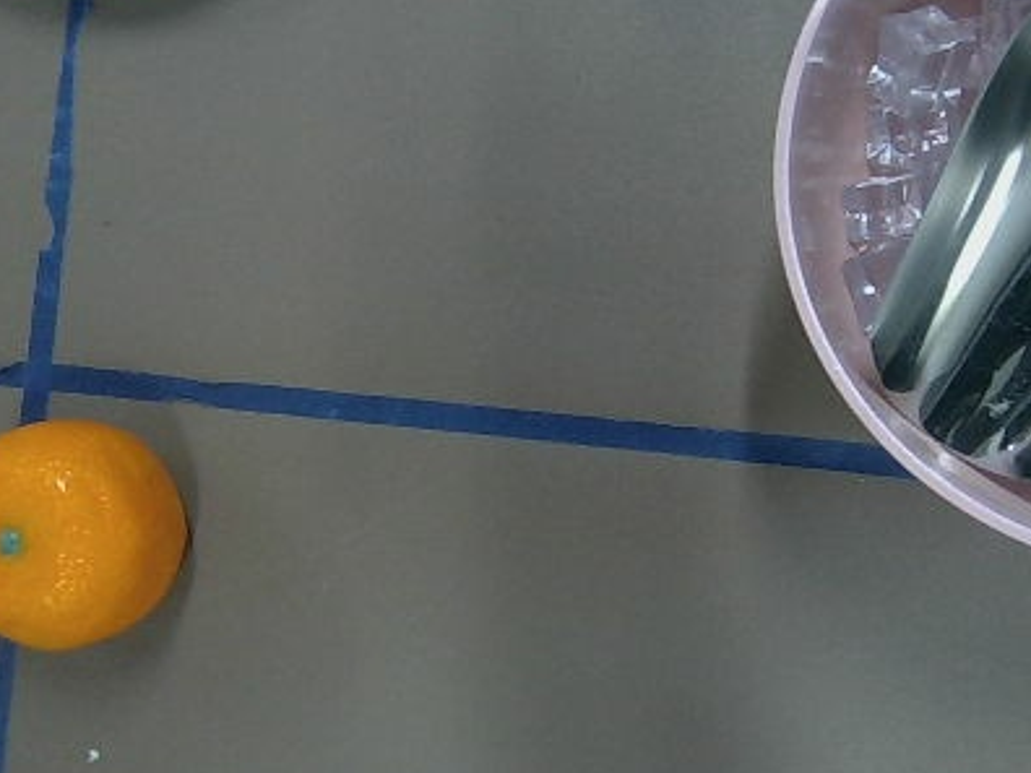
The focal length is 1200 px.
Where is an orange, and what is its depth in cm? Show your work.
Location: (63, 529)
Endpoints: (9, 433), (110, 636)
Size in pixels = √((110 - 9)² + (636 - 433)²) = 227 px
Actual size ≈ 7.3 cm
Depth = focal length · actual size / size in pixels = 1200 · 7.3 / 227 = 38.6 cm
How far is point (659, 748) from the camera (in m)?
0.40
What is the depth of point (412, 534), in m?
0.41
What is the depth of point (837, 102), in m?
0.34
